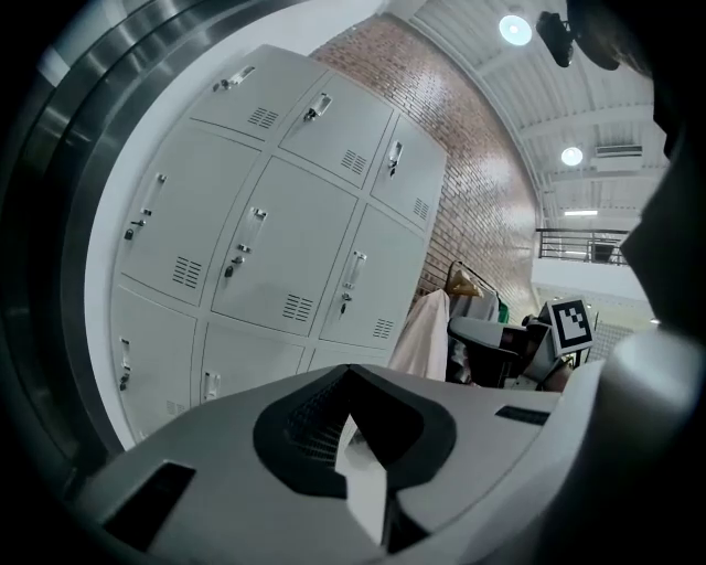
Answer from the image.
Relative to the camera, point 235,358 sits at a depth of 36.0 cm.
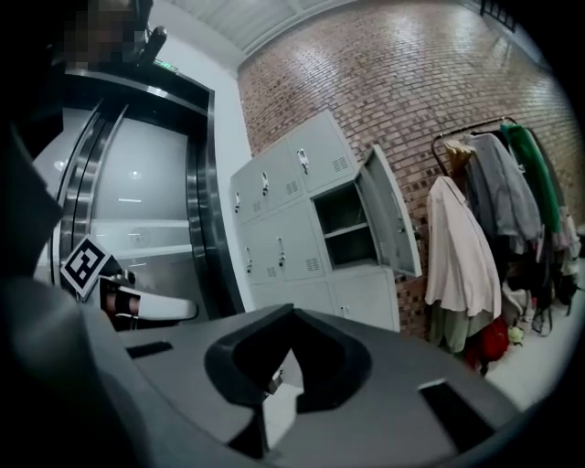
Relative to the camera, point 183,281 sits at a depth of 77.8 cm.
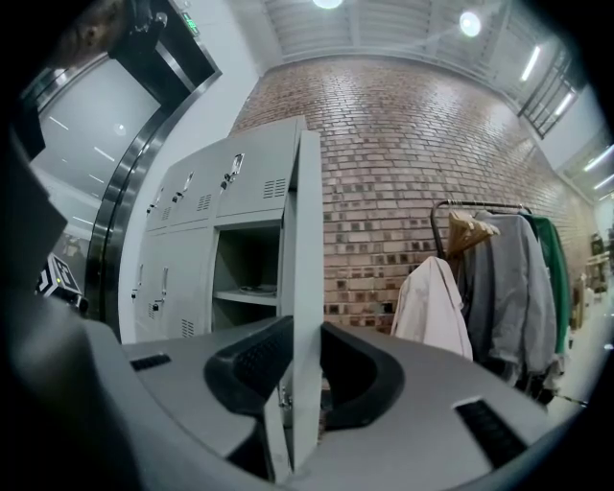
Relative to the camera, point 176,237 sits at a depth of 45.6 cm.
